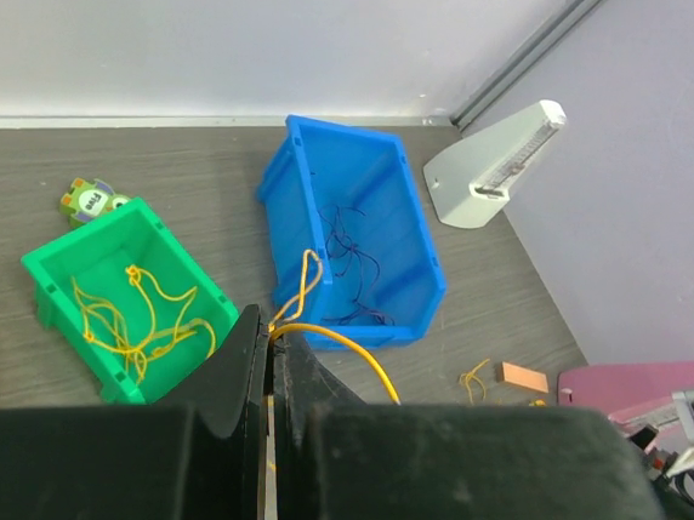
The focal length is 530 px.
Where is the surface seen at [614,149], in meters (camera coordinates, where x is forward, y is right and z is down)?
(0.805, 0.381, -0.159)

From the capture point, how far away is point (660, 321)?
2.591 ft

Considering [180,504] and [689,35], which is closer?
[180,504]

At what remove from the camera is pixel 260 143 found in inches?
26.84

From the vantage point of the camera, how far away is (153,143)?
23.35 inches

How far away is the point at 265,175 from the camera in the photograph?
0.61m

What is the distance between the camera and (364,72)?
0.74 m

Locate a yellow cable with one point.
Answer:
(337,337)

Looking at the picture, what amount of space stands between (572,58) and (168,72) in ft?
1.97

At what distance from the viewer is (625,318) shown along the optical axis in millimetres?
826

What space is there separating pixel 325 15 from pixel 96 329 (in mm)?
430

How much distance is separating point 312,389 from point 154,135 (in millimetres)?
584

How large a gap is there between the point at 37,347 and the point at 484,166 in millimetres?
591

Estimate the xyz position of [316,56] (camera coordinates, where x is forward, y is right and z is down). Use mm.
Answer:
(663, -41, -258)

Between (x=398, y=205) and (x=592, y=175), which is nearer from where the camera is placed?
(x=398, y=205)

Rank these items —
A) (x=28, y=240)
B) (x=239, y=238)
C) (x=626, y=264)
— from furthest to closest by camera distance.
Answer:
(x=626, y=264)
(x=239, y=238)
(x=28, y=240)

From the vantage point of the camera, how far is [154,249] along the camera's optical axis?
1.559 feet

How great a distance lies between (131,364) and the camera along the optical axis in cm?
46.1
